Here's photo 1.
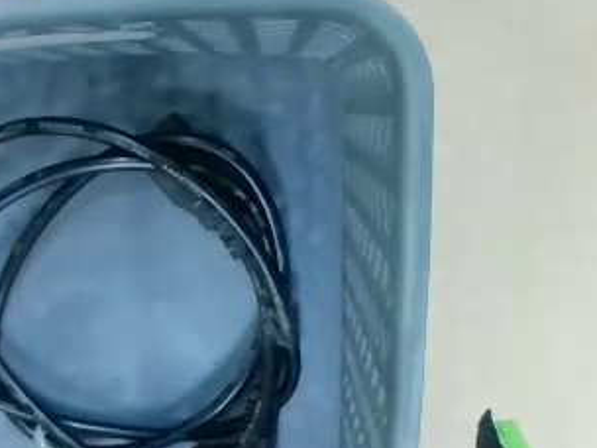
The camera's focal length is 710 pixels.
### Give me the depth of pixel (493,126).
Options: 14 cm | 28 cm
28 cm

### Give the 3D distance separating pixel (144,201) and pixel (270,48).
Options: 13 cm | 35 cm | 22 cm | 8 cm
8 cm

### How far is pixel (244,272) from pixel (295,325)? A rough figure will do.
3 cm

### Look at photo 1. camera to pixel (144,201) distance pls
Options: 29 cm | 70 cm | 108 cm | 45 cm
29 cm

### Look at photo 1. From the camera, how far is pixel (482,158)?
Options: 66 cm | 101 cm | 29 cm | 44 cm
29 cm

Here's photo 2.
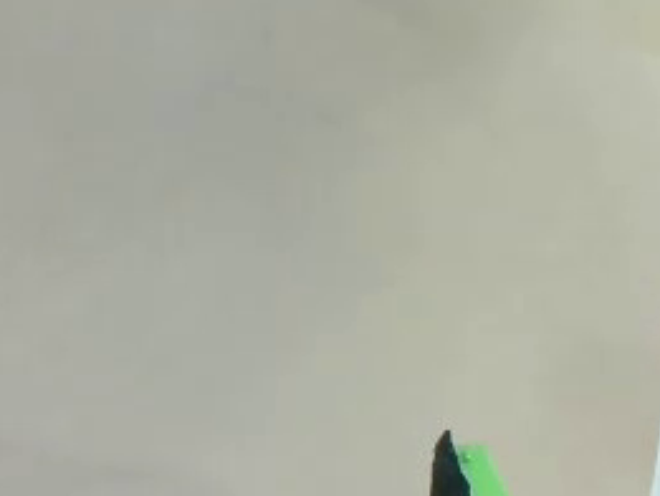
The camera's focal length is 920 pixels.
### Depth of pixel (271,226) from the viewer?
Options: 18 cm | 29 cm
29 cm

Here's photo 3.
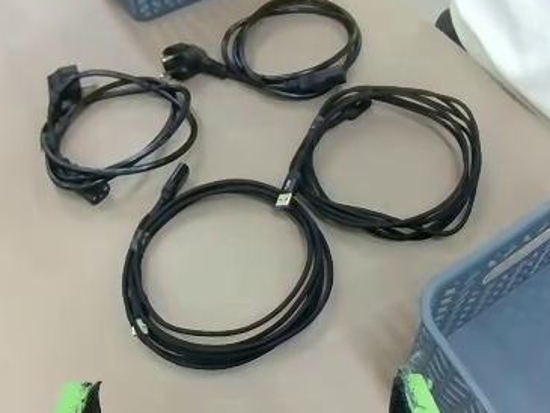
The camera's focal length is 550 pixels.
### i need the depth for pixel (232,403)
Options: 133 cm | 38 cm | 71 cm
38 cm

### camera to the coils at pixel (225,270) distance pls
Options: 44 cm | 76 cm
44 cm

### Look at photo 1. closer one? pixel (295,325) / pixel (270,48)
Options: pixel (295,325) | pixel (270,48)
pixel (270,48)

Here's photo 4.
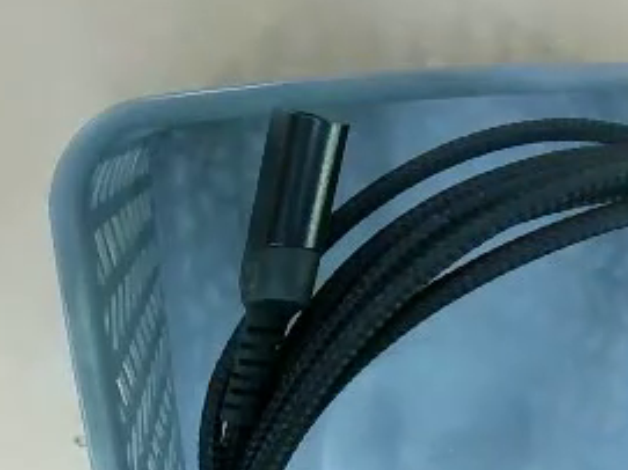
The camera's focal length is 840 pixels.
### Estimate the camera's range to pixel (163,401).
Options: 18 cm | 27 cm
27 cm

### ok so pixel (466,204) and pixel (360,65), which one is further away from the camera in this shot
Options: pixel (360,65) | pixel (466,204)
pixel (360,65)

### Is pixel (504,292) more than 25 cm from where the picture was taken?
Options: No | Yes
Yes

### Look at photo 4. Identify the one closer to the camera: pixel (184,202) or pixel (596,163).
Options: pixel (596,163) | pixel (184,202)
pixel (596,163)

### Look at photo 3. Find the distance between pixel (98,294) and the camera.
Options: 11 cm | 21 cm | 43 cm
43 cm

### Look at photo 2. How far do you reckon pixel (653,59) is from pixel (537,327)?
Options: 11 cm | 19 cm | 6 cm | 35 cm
11 cm

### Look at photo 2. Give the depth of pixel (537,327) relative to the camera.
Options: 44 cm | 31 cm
31 cm

